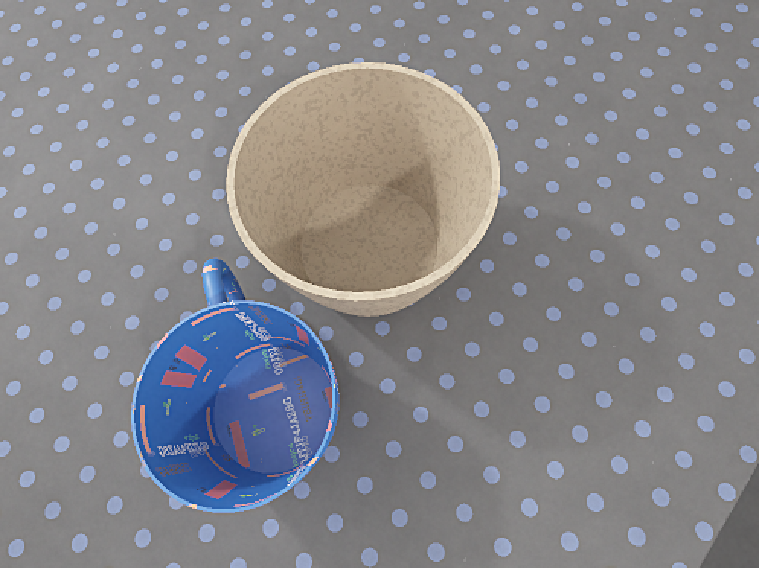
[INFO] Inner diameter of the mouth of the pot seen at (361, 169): 12.8 cm
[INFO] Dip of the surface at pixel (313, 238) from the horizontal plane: 0 deg
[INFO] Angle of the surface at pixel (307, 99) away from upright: 6 deg
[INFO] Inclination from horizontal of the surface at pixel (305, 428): 0 deg
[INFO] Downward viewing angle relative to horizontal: 71 deg
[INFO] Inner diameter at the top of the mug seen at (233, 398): 9.3 cm
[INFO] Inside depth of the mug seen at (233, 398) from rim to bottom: 7.6 cm
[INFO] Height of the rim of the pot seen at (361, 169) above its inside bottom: 9.0 cm
